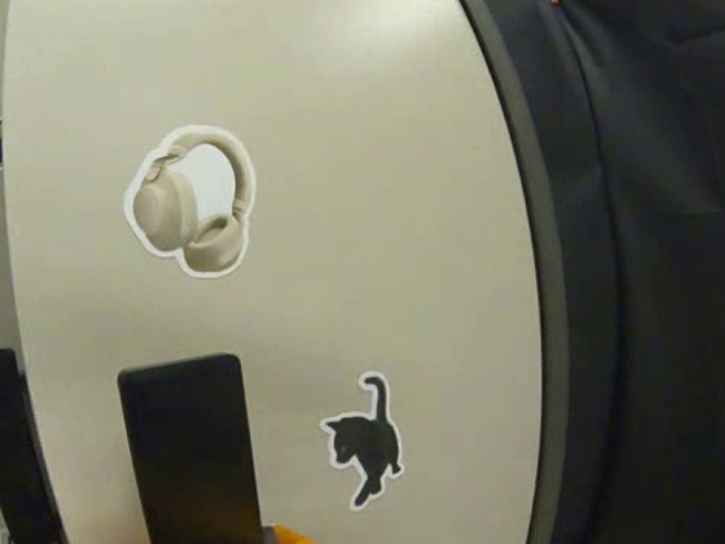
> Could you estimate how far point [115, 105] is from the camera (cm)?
10.0 cm
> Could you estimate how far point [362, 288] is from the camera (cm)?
11.9 cm
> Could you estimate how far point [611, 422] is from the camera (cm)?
43.6 cm
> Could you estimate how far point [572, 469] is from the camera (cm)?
42.6 cm
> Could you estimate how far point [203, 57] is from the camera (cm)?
10.9 cm
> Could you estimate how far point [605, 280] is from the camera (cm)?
44.7 cm
